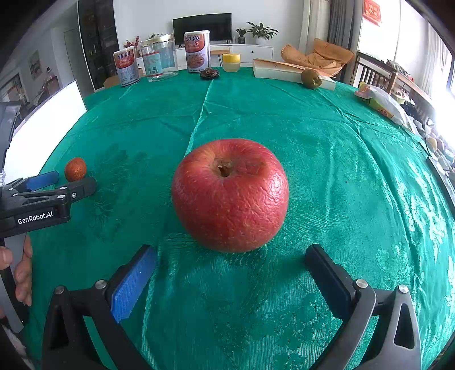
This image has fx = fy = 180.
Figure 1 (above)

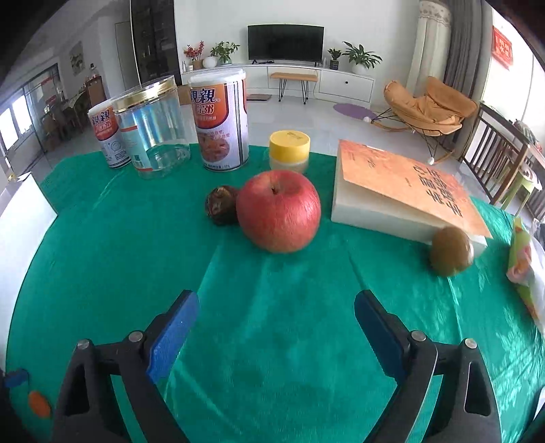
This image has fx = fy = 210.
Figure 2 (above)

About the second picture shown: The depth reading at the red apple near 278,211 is 141 mm.
